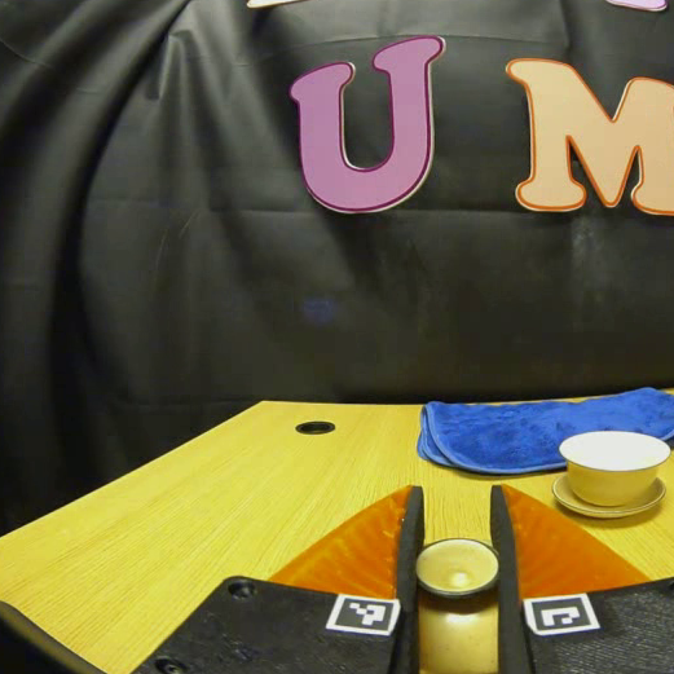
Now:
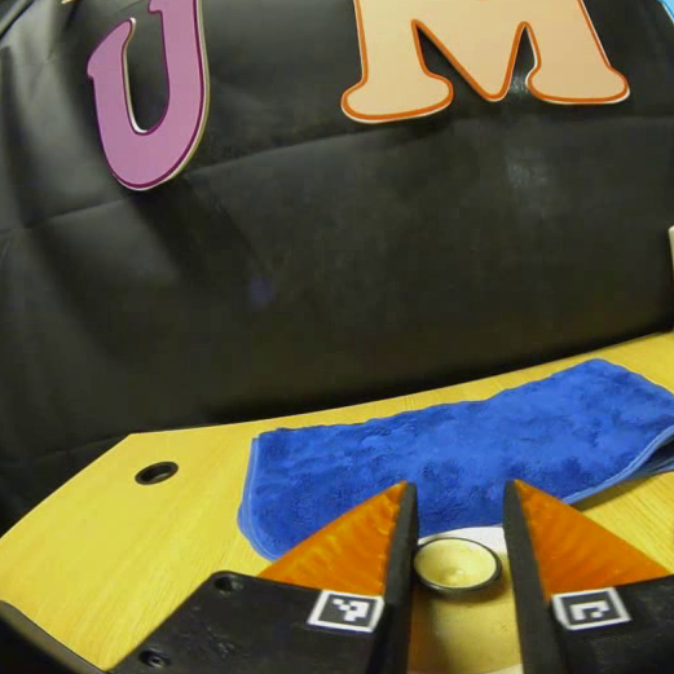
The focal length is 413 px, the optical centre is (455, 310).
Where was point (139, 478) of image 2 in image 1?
[299, 428]
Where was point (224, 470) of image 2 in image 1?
[380, 429]
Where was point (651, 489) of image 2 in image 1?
out of view
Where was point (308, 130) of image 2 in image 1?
[485, 202]
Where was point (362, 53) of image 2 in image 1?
[532, 155]
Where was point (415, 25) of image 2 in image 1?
[568, 139]
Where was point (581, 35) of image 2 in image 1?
[673, 159]
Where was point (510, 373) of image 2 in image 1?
[583, 397]
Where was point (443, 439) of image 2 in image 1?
[559, 415]
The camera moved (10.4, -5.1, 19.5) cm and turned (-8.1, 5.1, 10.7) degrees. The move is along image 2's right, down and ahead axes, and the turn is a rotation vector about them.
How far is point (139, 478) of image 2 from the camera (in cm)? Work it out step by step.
In image 1: (299, 428)
Lens distortion: too large to triangulate
Estimated depth ≈ 30.1 cm
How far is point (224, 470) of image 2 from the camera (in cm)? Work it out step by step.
In image 1: (380, 429)
Lens distortion: too large to triangulate
Estimated depth ≈ 32.4 cm
